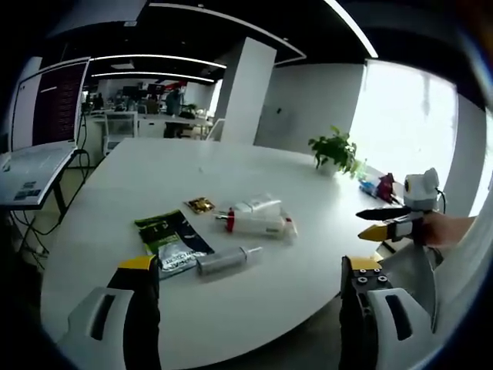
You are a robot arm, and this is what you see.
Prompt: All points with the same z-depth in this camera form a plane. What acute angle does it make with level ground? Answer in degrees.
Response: 66

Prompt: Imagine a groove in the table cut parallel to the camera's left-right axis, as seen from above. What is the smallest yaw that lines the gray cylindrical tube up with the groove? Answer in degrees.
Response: 31

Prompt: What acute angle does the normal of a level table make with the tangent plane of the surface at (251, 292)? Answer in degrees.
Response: 90

